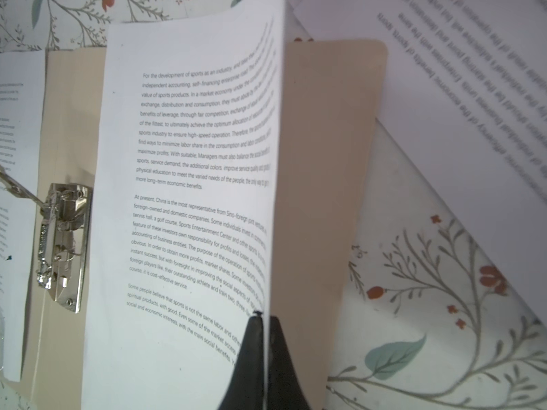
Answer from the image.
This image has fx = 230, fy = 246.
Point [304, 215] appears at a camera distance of 13.1 cm.
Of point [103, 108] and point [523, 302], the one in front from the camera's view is point [523, 302].
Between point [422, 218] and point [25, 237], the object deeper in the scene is point [25, 237].
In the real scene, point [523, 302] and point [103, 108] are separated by 27.6 cm, point to point.
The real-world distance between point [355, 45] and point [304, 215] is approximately 8.9 cm.
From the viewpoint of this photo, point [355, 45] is 12.1 cm away.
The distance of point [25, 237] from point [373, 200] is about 30.7 cm.
